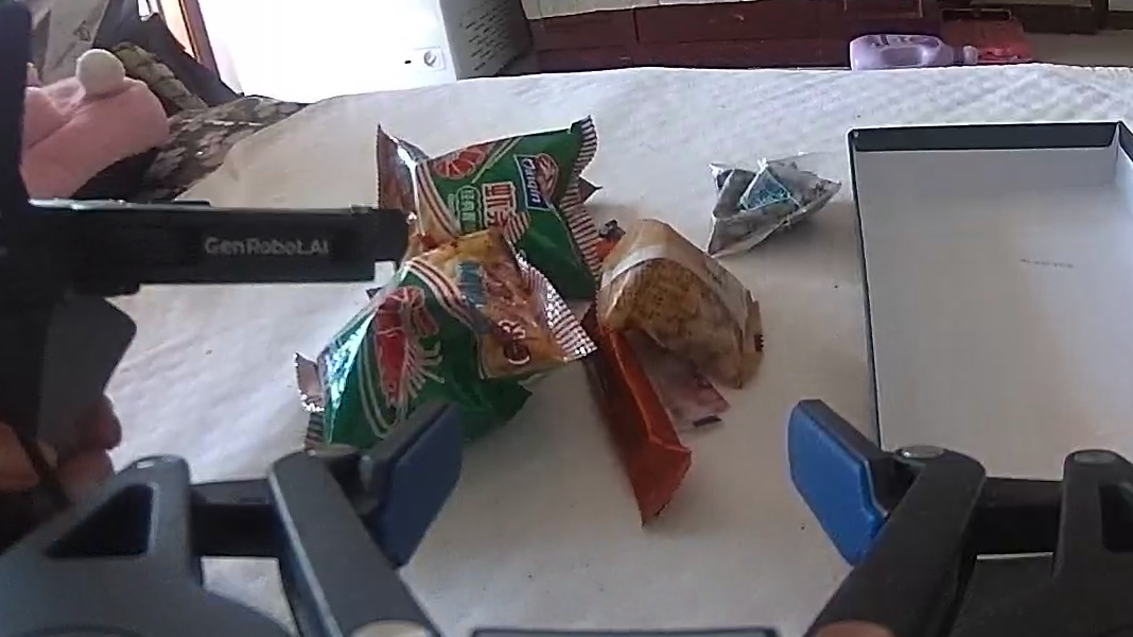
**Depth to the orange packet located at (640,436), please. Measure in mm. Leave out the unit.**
294

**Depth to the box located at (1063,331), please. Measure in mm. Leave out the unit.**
314

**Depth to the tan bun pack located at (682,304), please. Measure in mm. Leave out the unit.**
328

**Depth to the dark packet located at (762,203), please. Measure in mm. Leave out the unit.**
431

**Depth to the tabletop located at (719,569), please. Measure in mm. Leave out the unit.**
248

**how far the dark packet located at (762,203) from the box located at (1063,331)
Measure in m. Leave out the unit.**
0.179

